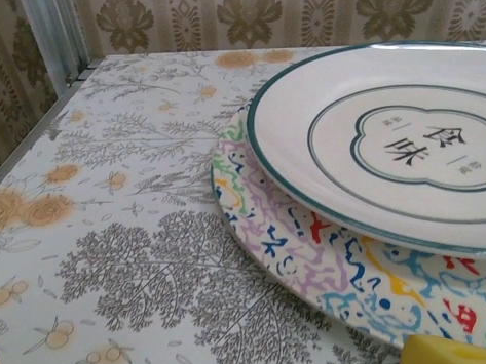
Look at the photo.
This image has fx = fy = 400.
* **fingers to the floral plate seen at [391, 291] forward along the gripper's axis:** 6.9 centimeters
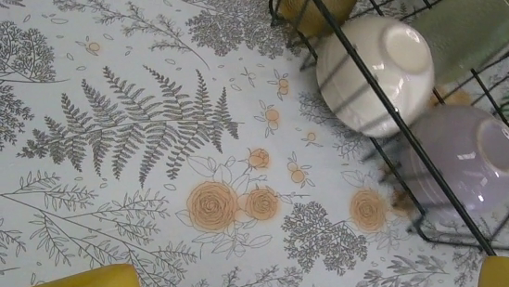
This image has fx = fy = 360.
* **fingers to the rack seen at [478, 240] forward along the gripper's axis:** 12.4 centimeters
